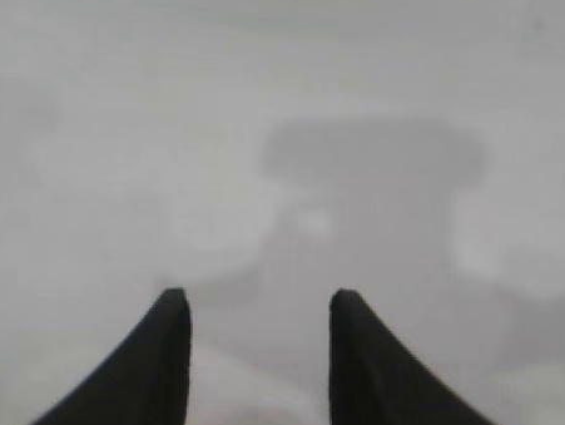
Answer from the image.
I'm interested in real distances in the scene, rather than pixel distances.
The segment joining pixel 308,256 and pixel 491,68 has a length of 11.4 cm.
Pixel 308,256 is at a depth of 28.7 cm.
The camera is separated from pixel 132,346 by 9.8 cm.
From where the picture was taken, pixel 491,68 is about 27.9 cm away.
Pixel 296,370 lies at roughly 28.6 cm from the camera.
